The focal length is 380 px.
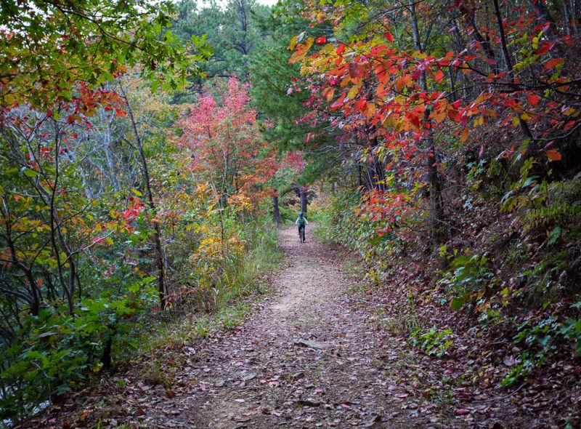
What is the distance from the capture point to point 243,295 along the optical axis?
8.74 m

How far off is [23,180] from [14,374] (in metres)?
3.10

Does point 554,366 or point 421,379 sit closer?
point 554,366

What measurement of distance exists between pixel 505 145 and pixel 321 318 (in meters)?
4.28

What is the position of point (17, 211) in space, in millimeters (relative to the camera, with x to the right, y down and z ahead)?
(-4202, -50, 5820)

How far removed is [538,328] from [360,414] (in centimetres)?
195

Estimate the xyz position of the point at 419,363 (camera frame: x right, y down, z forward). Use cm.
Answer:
(156, 181, 458)

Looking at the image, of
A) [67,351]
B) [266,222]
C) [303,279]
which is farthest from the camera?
[266,222]

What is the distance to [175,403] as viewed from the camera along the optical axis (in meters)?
4.02

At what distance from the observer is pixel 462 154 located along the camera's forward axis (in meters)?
7.38

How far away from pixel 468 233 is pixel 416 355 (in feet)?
7.88

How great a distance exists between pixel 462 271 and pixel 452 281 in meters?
0.44

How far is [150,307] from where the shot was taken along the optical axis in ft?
24.3

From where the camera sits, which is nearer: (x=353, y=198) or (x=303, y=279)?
(x=303, y=279)

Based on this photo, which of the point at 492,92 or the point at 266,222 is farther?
the point at 266,222

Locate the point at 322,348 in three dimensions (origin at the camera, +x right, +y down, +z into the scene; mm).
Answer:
(461, 1954, 5508)

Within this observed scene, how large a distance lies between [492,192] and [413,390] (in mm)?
3652

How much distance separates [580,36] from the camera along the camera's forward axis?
4891 mm

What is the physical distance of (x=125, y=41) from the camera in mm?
4465

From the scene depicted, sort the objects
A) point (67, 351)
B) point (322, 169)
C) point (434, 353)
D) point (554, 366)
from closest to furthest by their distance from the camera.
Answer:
1. point (554, 366)
2. point (67, 351)
3. point (434, 353)
4. point (322, 169)

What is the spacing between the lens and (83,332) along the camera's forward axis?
4.21m

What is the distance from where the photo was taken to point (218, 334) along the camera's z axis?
20.7 ft

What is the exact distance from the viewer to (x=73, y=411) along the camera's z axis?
384 cm
